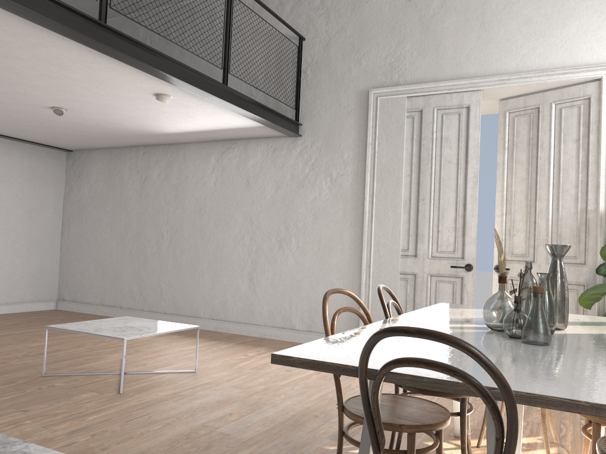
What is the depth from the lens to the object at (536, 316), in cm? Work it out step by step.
Opposite edges: (542, 286), (535, 344)
Physical size parallel to the image plane ≈ 21.8 cm
Apparent size = sqrt((542 - 535)^2 + (344 - 286)^2) = 58 px
Focal length ≈ 520 px
Distance = focal length * physical size / apparent size = 520 * 21.8 / 58 = 195.4 cm
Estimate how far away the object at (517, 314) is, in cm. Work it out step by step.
Opposite edges: (526, 269), (506, 334)
Physical size parallel to the image plane ≈ 26.8 cm
Apparent size = sqrt((526 - 506)^2 + (334 - 269)^2) = 68 px
Distance = focal length * physical size / apparent size = 520 * 26.8 / 68 = 204.9 cm
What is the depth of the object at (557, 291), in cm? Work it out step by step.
Opposite edges: (559, 244), (556, 329)
Physical size parallel to the image plane ≈ 39.0 cm
Apparent size = sqrt((559 - 556)^2 + (329 - 244)^2) = 85 px
Distance = focal length * physical size / apparent size = 520 * 39.0 / 85 = 238.6 cm
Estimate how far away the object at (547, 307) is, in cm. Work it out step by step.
Opposite edges: (543, 272), (552, 334)
Physical size parallel to the image plane ≈ 26.3 cm
Apparent size = sqrt((552 - 543)^2 + (334 - 272)^2) = 63 px
Distance = focal length * physical size / apparent size = 520 * 26.3 / 63 = 217.1 cm
